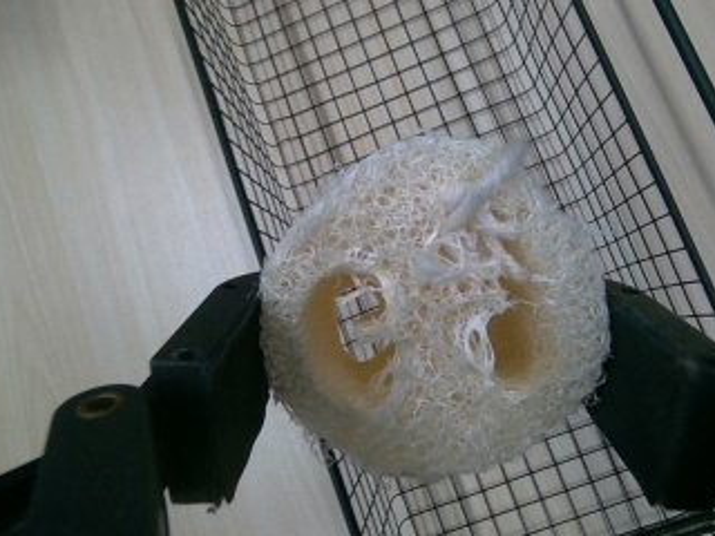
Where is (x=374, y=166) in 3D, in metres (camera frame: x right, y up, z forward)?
(0.003, 0.016, 0.077)

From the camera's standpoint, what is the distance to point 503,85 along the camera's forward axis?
0.259 metres

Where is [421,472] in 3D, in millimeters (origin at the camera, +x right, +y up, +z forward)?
(10, -32, 76)

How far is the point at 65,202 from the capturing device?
292 millimetres

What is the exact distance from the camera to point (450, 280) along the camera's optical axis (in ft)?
0.232

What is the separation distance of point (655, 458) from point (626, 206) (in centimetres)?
20.4

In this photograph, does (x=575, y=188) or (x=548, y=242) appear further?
(x=575, y=188)

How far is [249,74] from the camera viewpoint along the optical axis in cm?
28.4

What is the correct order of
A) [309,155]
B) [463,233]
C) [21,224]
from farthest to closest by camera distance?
[21,224]
[309,155]
[463,233]

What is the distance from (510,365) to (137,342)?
0.250 m

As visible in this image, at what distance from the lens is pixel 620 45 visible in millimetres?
251

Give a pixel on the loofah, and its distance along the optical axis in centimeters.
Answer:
(436, 307), 7.1 centimeters

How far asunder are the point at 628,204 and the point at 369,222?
0.715ft

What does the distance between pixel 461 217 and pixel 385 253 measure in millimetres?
12

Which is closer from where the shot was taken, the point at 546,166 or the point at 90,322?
the point at 546,166

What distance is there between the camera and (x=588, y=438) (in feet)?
0.772

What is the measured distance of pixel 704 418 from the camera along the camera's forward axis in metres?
0.065

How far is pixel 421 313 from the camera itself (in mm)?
71
